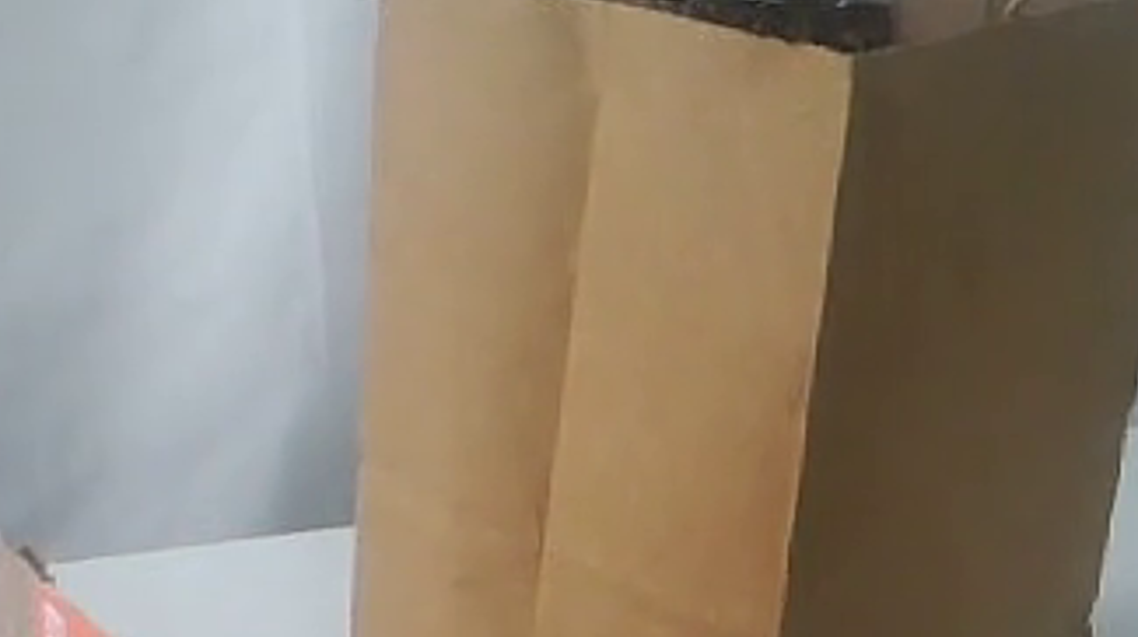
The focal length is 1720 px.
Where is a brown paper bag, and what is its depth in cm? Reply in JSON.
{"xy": [758, 348], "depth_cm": 36.4}
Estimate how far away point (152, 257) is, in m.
0.814
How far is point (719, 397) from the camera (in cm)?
37.5
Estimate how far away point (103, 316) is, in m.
0.815
